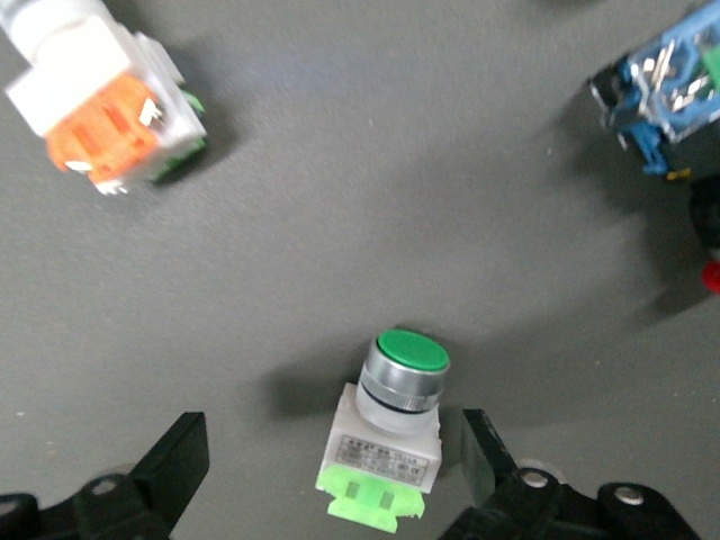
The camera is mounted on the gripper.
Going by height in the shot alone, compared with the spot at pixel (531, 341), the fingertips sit lower.
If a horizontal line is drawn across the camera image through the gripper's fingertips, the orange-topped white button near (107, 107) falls above it.
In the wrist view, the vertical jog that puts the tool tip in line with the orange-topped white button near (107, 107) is 113 mm up.
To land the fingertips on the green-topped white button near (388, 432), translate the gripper 18 mm to the right, 14 mm up and 24 mm back.
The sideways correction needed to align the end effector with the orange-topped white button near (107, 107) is 61 mm to the left.
